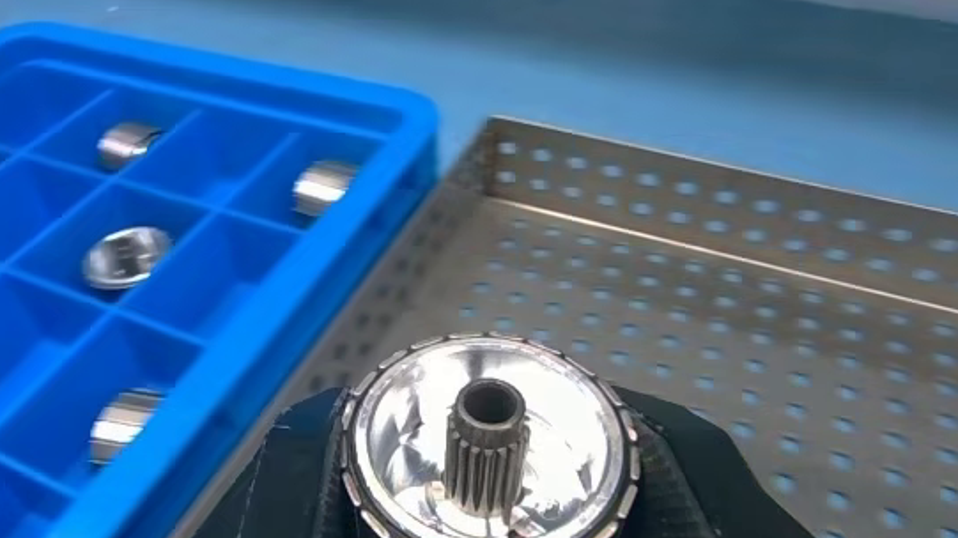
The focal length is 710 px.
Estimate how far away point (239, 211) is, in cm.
28.6
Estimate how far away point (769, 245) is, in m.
0.29
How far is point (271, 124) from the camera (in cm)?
30.9
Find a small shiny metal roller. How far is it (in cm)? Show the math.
Position in the image: (486, 492)
Opposite edges: (347, 492), (636, 492)
Span in the image = 636 - 347 = 289 px
Actual span: about 3.2 cm
Distance = focal length * actual span / span in the image = 710 * 3.2 / 289 = 7.9 cm
